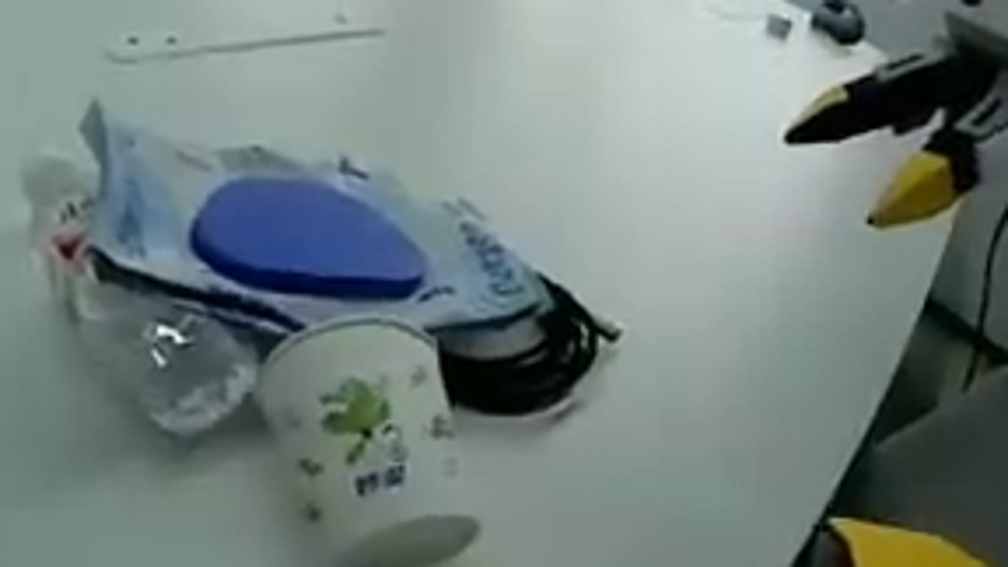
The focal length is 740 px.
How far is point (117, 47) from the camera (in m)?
0.59
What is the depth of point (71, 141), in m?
0.45
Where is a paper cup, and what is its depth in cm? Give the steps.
Position in the image: (355, 400)
Opposite edges: (287, 468), (453, 426)
Apparent size = sqrt((453 - 287)^2 + (468 - 426)^2) = 171 px
True size ≈ 6.0 cm
Distance from the camera = focal length * true size / apparent size = 740 * 6.0 / 171 = 26.0 cm
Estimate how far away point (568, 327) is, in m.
0.37
